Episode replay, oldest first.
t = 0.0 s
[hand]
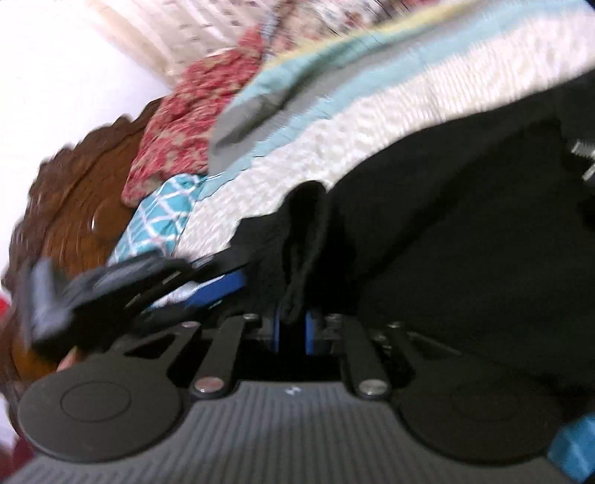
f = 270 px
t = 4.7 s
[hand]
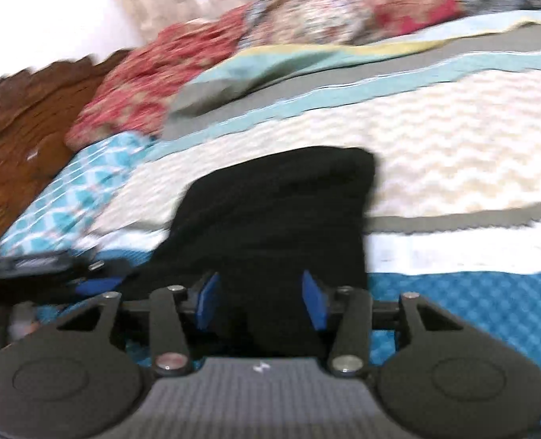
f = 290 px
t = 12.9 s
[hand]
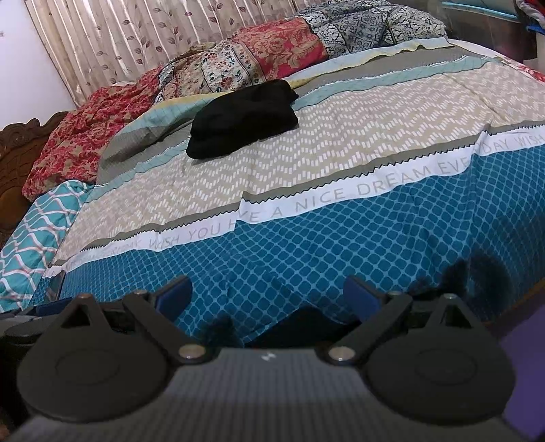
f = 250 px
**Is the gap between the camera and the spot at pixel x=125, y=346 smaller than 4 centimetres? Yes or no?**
no

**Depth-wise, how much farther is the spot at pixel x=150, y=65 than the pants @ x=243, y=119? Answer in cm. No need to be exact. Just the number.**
70

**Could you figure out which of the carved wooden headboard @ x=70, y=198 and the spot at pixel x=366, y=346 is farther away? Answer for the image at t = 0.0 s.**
carved wooden headboard @ x=70, y=198

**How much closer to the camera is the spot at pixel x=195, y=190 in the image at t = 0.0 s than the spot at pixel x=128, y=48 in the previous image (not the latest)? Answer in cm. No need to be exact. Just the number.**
38

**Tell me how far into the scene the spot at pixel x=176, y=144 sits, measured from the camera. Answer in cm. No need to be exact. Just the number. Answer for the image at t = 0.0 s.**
87

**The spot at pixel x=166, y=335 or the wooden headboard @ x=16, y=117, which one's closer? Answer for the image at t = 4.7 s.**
spot at pixel x=166, y=335

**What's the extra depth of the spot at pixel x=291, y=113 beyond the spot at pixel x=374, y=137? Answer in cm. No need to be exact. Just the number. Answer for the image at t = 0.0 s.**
24

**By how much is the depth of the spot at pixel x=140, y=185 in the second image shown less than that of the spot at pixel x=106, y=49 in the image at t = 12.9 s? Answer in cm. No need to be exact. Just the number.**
33

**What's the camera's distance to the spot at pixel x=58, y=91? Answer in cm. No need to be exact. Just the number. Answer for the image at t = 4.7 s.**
86

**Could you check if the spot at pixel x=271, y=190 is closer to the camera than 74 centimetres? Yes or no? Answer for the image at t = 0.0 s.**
yes

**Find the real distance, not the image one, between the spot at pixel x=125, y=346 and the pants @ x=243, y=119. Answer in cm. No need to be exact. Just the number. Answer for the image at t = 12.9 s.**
46

